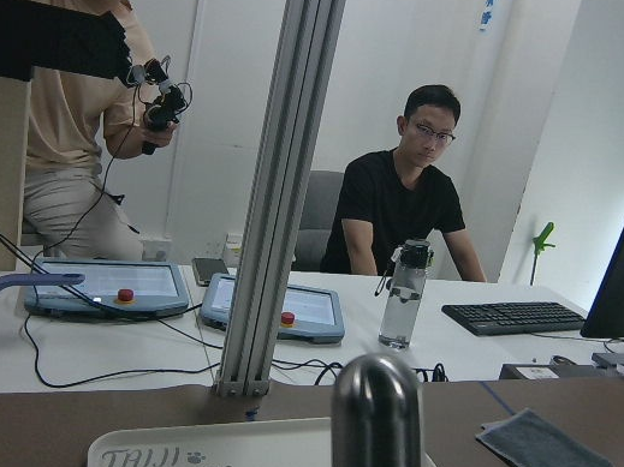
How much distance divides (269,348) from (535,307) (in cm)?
108.3

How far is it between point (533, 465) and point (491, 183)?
202.7 centimetres

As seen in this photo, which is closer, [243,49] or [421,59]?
[243,49]

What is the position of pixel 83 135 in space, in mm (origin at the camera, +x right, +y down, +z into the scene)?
(-666, -289, 1659)

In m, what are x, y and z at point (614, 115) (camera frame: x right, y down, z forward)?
(1.364, -0.530, 2.438)

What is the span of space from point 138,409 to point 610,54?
243.1 centimetres

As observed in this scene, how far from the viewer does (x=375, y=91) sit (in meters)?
2.745

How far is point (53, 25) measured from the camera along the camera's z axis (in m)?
1.062

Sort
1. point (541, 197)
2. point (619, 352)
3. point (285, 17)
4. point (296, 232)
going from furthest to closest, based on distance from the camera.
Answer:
point (541, 197) → point (619, 352) → point (296, 232) → point (285, 17)

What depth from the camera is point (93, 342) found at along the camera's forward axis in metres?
0.996

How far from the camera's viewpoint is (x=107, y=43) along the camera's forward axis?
1.123 m

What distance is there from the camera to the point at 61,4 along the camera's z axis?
4.947 feet

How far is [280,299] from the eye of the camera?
71.3cm

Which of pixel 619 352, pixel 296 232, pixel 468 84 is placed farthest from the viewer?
pixel 468 84

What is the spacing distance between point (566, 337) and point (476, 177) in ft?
4.426

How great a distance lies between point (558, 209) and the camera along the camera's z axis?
2494 mm

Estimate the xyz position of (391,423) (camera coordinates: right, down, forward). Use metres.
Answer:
(0.020, 0.049, 0.144)

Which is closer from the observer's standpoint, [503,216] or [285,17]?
[285,17]

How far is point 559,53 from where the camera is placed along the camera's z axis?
7.472 ft

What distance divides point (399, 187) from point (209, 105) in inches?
41.49

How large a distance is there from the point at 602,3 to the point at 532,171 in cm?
75.0

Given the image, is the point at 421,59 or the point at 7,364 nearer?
the point at 7,364

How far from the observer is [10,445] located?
588 millimetres
